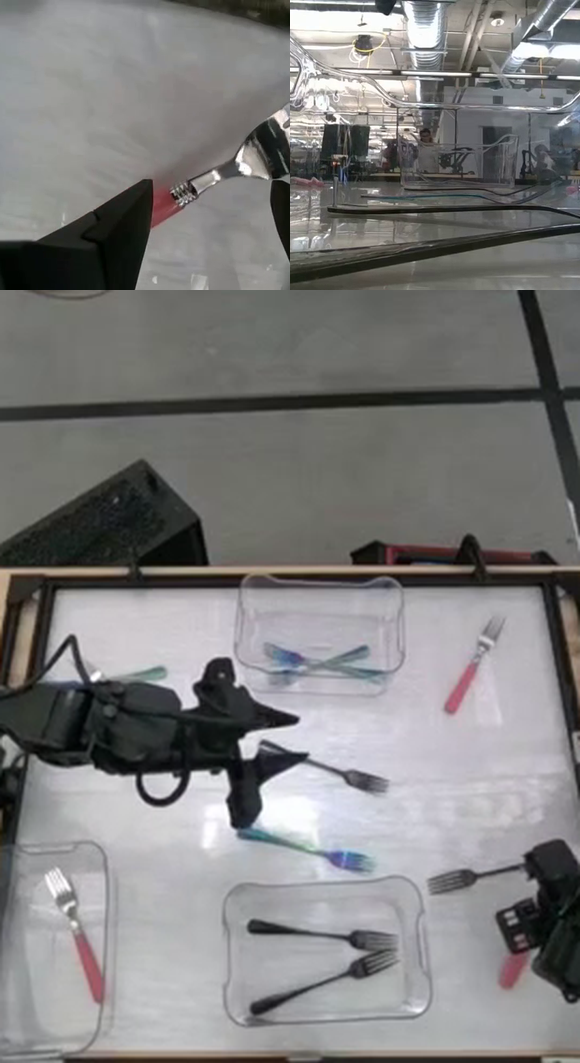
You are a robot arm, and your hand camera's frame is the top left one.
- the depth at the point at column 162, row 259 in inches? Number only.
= 5.4
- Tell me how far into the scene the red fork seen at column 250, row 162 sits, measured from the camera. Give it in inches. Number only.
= 4.3
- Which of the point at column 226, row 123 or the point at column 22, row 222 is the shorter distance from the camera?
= point at column 226, row 123
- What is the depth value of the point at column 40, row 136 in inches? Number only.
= 5.0
